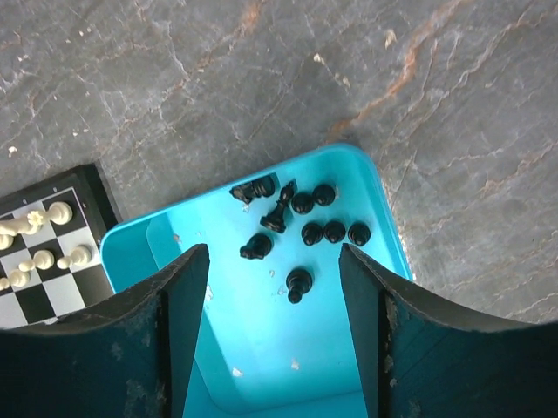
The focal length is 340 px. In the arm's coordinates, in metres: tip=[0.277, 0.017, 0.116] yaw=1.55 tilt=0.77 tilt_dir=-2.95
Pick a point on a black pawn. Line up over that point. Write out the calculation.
Black pawn: pixel (359, 234)
Where the gripper would land: (301, 215)
Error right in the image ≈ 0.041 m
Error up in the image ≈ -0.011 m
Image right, in the arm's axes = (cos(yaw), sin(yaw)) = (cos(1.55), sin(1.55)) = (0.021, 1.000)
Image up, in the arm's axes = (-sin(yaw), cos(yaw)) = (-1.000, 0.021)
Move = error right × image right + error up × image up = 0.041 × (0.021, 1.000) + (-0.011) × (-1.000, 0.021) = (0.012, 0.041) m
Target = tip + move = (0.277, 0.017) + (0.012, 0.041) = (0.289, 0.058) m
Length of the move = √(0.012² + 0.041²) = 0.043 m
Lined up before the move (within 0.02 m)? 0.043 ≥ 0.02, so no
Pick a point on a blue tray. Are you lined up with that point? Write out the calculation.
Blue tray: pixel (270, 353)
Where the gripper would land: (301, 215)
Error right in the image ≈ -0.026 m
Error up in the image ≈ -0.113 m
Image right, in the arm's axes = (cos(yaw), sin(yaw)) = (cos(1.55), sin(1.55)) = (0.021, 1.000)
Image up, in the arm's axes = (-sin(yaw), cos(yaw)) = (-1.000, 0.021)
Move = error right × image right + error up × image up = -0.026 × (0.021, 1.000) + (-0.113) × (-1.000, 0.021) = (0.112, -0.028) m
Target = tip + move = (0.277, 0.017) + (0.112, -0.028) = (0.389, -0.011) m
Length of the move = √(0.112² + (-0.028)²) = 0.115 m
Lined up (within 0.02 m)? 0.115 ≥ 0.02, so no
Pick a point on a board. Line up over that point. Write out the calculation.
Board: pixel (55, 292)
Where the gripper would land: (301, 215)
Error right in the image ≈ -0.207 m
Error up in the image ≈ -0.066 m
Image right, in the arm's axes = (cos(yaw), sin(yaw)) = (cos(1.55), sin(1.55)) = (0.021, 1.000)
Image up, in the arm's axes = (-sin(yaw), cos(yaw)) = (-1.000, 0.021)
Move = error right × image right + error up × image up = -0.207 × (0.021, 1.000) + (-0.066) × (-1.000, 0.021) = (0.062, -0.208) m
Target = tip + move = (0.277, 0.017) + (0.062, -0.208) = (0.339, -0.191) m
Length of the move = √(0.062² + (-0.208)²) = 0.217 m
Lined up before the move (within 0.02 m)? 0.217 ≥ 0.02, so no
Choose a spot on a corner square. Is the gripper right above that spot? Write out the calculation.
Corner square: pixel (33, 300)
Where the gripper would land: (301, 215)
Error right in the image ≈ -0.229 m
Error up in the image ≈ -0.076 m
Image right, in the arm's axes = (cos(yaw), sin(yaw)) = (cos(1.55), sin(1.55)) = (0.021, 1.000)
Image up, in the arm's axes = (-sin(yaw), cos(yaw)) = (-1.000, 0.021)
Move = error right × image right + error up × image up = -0.229 × (0.021, 1.000) + (-0.076) × (-1.000, 0.021) = (0.071, -0.231) m
Target = tip + move = (0.277, 0.017) + (0.071, -0.231) = (0.348, -0.214) m
Length of the move = √(0.071² + (-0.231)²) = 0.242 m
Lined up (within 0.02 m)? 0.242 ≥ 0.02, so no
